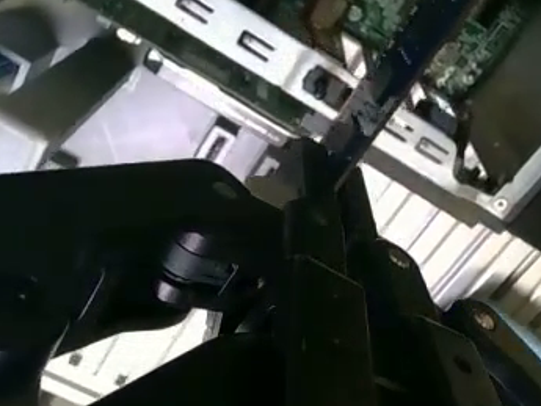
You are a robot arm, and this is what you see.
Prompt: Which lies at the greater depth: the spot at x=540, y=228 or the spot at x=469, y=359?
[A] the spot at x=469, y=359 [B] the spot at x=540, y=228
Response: [B]

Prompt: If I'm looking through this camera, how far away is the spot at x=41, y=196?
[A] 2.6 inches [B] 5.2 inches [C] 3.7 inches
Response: [C]

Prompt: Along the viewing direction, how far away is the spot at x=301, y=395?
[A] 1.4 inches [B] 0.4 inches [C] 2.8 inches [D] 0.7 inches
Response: [C]

